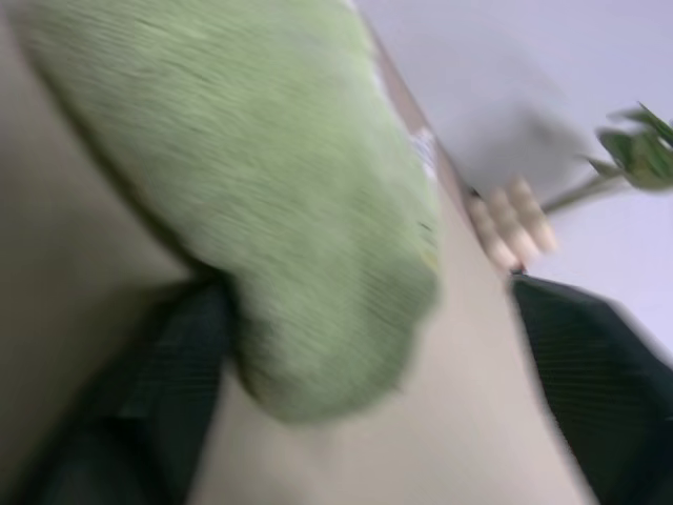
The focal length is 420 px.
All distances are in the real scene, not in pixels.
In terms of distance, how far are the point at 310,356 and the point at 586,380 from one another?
5.3cm

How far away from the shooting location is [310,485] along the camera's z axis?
0.092 metres

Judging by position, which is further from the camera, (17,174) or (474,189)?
(474,189)

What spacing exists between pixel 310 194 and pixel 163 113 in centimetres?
3.1

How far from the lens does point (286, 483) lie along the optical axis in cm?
8.6

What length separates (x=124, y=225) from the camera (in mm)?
80

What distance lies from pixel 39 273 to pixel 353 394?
0.070 m

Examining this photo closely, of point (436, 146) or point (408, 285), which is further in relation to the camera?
point (436, 146)

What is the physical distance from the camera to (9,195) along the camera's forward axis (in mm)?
67

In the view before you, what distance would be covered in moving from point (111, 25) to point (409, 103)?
1.733 ft

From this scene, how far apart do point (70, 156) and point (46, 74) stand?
1.6 cm

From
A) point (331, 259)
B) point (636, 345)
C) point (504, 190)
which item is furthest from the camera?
point (504, 190)

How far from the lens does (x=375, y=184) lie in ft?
0.329

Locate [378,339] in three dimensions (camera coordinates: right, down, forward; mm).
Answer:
(10, 20, 101)

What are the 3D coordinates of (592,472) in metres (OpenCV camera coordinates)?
(0.044, 0.037, 0.071)

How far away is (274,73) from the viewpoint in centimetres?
8.3

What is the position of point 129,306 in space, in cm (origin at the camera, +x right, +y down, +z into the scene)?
(-3.8, 0.9, 7.4)

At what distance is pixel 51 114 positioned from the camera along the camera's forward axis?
76 millimetres

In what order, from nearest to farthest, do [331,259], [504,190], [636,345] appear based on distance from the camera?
[636,345], [331,259], [504,190]

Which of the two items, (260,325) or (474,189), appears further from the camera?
(474,189)

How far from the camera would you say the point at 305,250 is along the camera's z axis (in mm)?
86

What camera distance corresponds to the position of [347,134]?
9.6 cm

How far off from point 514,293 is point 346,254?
41mm
